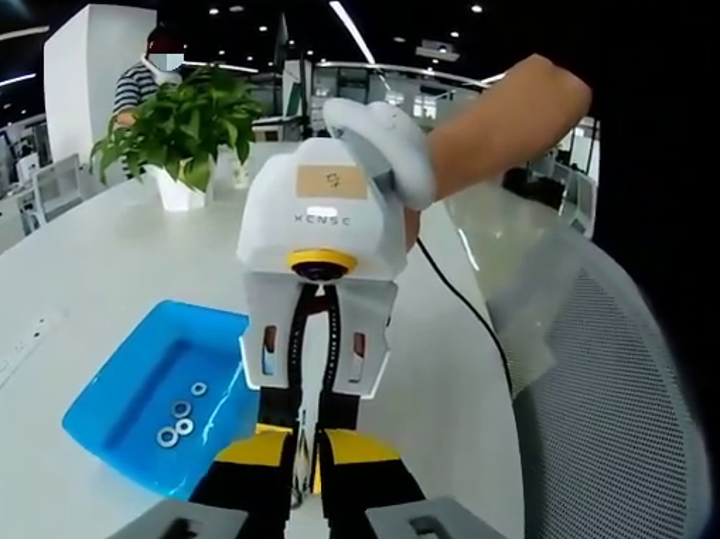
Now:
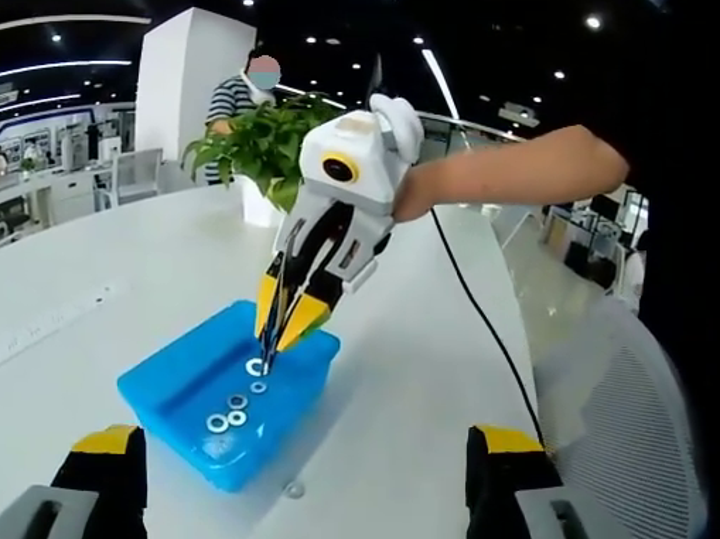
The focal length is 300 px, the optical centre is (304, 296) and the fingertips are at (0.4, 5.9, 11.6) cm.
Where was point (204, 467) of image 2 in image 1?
[163, 491]
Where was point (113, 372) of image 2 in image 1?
[59, 412]
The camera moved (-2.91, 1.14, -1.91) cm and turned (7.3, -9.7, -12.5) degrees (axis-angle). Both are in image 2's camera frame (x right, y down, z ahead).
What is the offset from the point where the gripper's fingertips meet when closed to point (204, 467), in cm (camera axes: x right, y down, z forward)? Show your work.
Match in image 1: (163, 491)
Lens distortion: too large to triangulate
Depth ≈ 15.4 cm
Right of the camera ≈ -6.1 cm
Down from the camera ≈ 10.5 cm
Offset = (right, down, depth) - fingertips = (-6.1, 10.5, 15.4) - (0.4, 5.9, 11.6) = (-6.5, 4.6, 3.8) cm
If I closed now, would that point be between the fingertips? no
